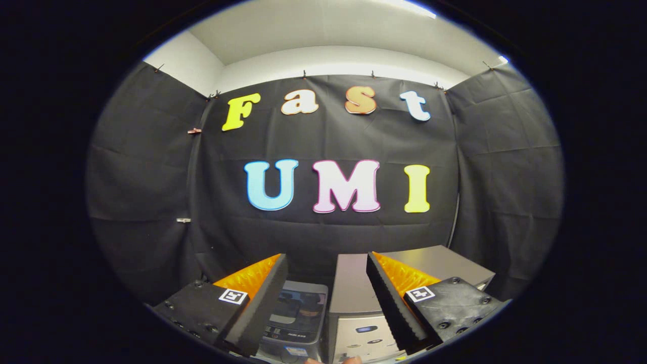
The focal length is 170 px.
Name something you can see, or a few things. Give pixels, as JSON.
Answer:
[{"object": "washing machine", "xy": [295, 316]}]

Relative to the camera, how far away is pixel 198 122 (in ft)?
3.060

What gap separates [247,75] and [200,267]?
6.154 feet

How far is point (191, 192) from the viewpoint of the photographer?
34.83 inches

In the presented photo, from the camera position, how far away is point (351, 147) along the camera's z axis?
2.842 ft

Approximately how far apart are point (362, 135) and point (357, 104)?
0.253m

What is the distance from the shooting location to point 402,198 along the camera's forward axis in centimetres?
82.6

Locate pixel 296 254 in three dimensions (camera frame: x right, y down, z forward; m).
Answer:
(-0.173, 0.413, 0.841)

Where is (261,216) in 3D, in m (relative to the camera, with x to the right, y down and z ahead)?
(-0.373, 0.175, 0.865)

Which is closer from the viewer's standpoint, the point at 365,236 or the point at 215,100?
the point at 365,236

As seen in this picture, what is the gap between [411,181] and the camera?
0.825 meters

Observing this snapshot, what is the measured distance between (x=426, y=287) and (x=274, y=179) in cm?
89.4

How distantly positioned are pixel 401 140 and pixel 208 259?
1.571m

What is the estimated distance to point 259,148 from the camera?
35.40 inches

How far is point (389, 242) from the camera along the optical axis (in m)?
0.817

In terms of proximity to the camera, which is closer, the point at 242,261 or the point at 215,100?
the point at 242,261

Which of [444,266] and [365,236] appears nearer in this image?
[444,266]

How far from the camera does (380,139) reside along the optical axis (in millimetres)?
857
